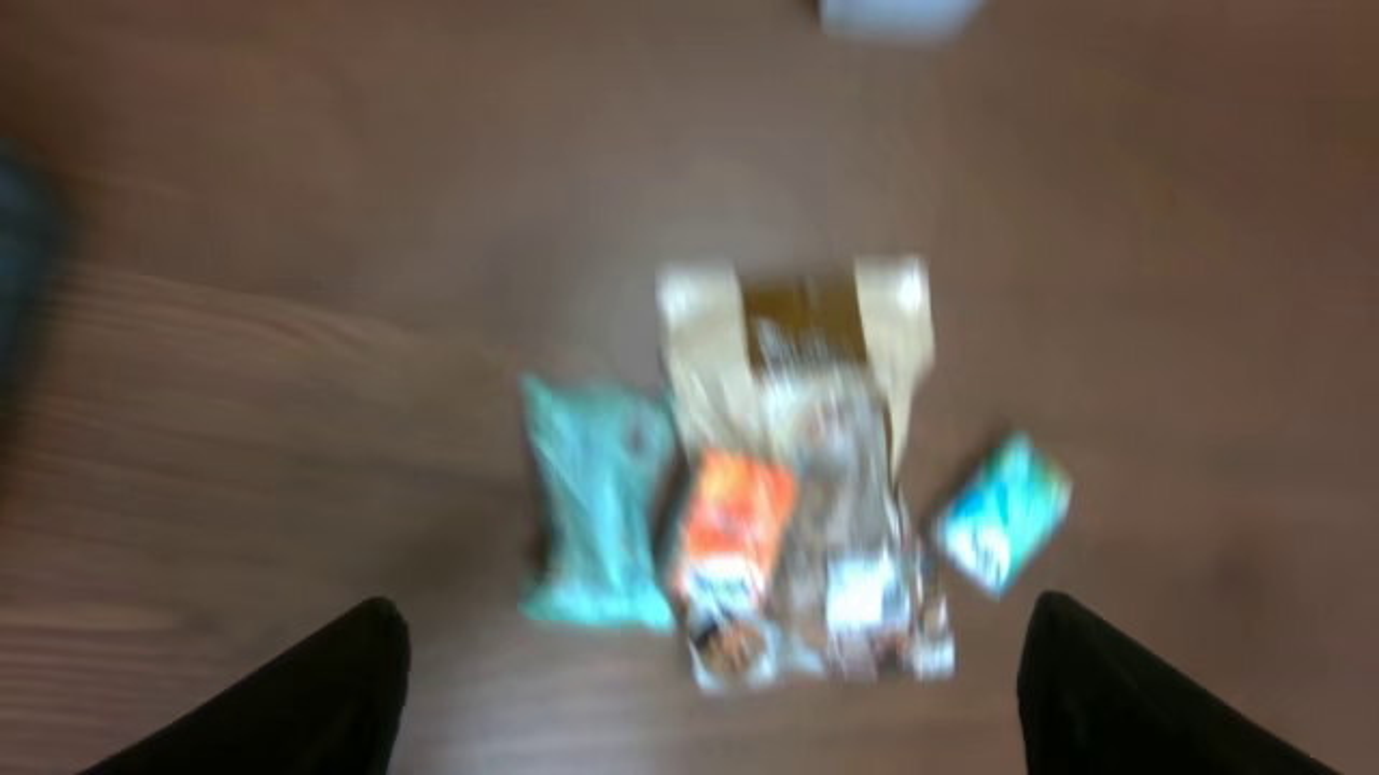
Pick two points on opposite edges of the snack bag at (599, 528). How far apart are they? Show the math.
Physical span ≈ 12.5 cm
Edge pixels: (599, 386), (599, 625)
Span in pixels = 625 - 386 = 239 px
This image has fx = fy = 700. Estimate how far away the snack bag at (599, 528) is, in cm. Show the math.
Depth = focal length × physical span / span in pixels = 700 × 12.5 / 239 = 36.6 cm
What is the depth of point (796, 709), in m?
0.412
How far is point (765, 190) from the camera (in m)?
0.403
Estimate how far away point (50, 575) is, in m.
0.335
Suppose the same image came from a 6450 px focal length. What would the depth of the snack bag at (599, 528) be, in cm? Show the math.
Depth = focal length × physical span / span in pixels = 6450 × 12.5 / 239 = 337.3 cm
